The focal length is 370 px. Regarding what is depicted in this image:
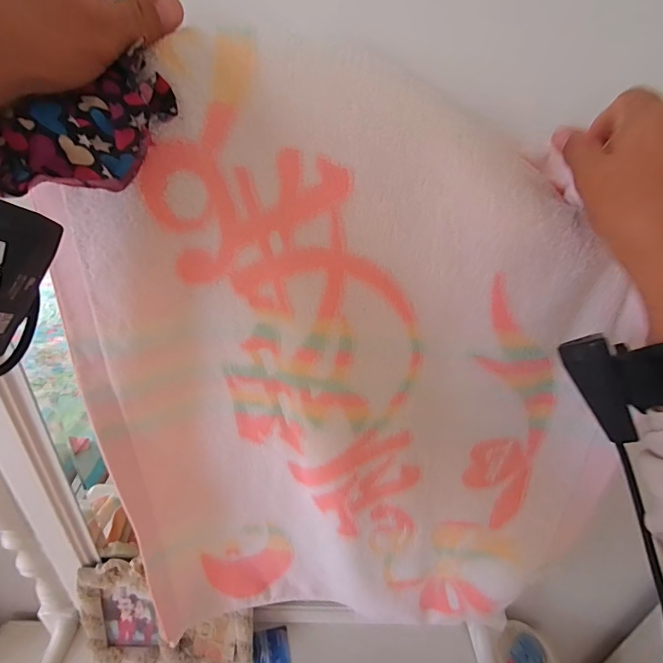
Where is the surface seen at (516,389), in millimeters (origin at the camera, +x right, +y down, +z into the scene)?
(167, 53, 340)

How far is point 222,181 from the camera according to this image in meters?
0.265

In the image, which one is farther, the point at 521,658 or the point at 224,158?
the point at 521,658

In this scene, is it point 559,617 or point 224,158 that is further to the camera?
point 559,617

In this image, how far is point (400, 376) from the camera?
13.20 inches

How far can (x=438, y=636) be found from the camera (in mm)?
590

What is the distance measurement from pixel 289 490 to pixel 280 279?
0.809 ft

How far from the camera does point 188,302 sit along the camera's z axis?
0.300m

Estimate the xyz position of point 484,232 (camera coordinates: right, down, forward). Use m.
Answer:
(0.110, -0.071, 0.276)

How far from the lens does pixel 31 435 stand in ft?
1.231

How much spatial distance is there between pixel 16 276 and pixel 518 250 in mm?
302

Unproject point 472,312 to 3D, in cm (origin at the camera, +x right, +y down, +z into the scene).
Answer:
(11.3, -1.5, 30.5)

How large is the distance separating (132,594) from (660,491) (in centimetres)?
60.0

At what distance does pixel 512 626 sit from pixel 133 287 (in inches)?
31.52

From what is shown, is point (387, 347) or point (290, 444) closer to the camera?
point (387, 347)

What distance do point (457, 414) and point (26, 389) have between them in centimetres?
41.3

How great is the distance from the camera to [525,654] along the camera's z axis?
1.965 feet

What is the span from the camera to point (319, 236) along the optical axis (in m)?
0.276

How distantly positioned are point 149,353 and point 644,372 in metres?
0.344

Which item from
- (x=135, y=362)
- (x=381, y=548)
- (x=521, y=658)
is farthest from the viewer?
(x=521, y=658)

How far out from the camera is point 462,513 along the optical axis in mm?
419

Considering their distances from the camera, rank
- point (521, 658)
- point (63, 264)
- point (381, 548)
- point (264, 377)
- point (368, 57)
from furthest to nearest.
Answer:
point (521, 658), point (381, 548), point (264, 377), point (63, 264), point (368, 57)

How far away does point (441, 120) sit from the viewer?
25.2 centimetres
